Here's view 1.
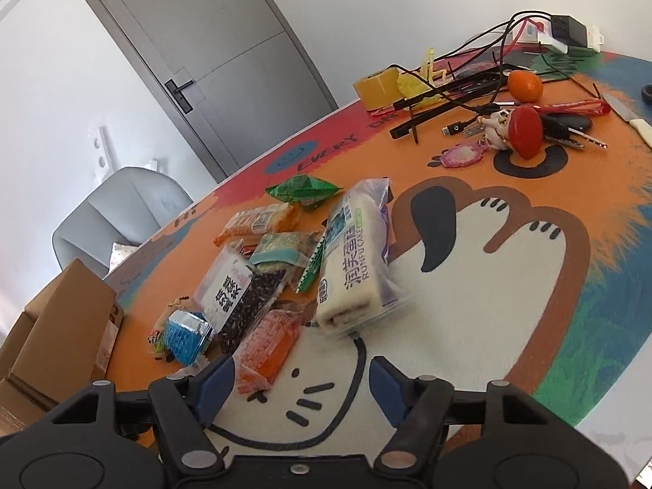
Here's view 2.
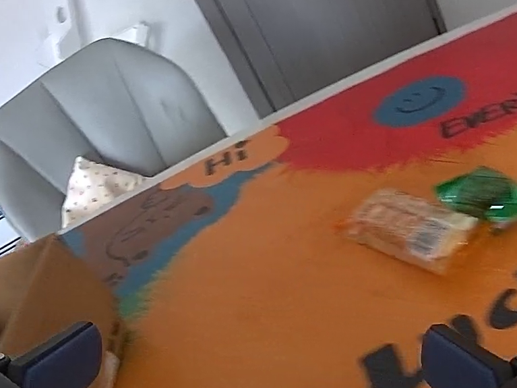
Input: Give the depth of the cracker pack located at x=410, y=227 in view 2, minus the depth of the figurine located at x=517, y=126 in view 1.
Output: 3.6 inches.
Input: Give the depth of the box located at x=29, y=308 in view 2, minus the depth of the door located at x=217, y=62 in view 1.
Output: -52.1 inches.
